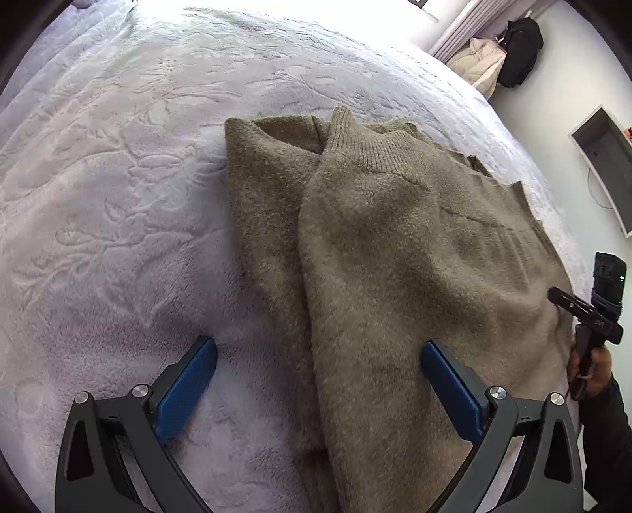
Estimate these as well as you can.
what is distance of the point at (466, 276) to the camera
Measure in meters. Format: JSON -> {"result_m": 0.124}
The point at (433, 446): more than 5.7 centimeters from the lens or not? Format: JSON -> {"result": true}
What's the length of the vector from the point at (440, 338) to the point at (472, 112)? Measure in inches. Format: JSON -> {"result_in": 26.2}
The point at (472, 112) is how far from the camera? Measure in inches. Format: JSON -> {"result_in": 17.7}
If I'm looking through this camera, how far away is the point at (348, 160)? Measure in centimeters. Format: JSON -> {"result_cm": 12.3}
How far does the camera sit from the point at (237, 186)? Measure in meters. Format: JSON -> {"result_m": 0.111}
